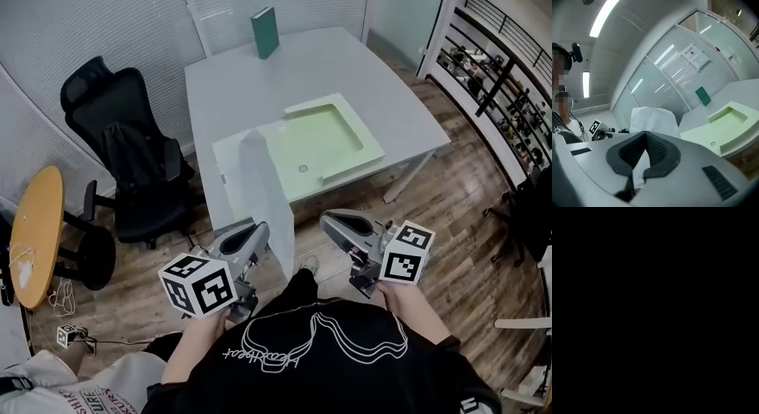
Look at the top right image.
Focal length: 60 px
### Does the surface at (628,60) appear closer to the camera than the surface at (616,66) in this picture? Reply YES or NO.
YES

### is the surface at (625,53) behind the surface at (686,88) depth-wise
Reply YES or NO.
YES

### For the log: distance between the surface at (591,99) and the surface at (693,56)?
The real-world distance between the surface at (591,99) and the surface at (693,56) is approximately 451cm.

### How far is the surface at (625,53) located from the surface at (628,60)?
The real-world distance between the surface at (625,53) and the surface at (628,60) is approximately 42cm.

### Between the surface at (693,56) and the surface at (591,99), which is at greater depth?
In terms of distance to the camera, between the surface at (693,56) and the surface at (591,99) the larger belongs to the surface at (591,99).

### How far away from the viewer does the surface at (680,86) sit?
The range from the camera to the surface at (680,86) is 116cm.

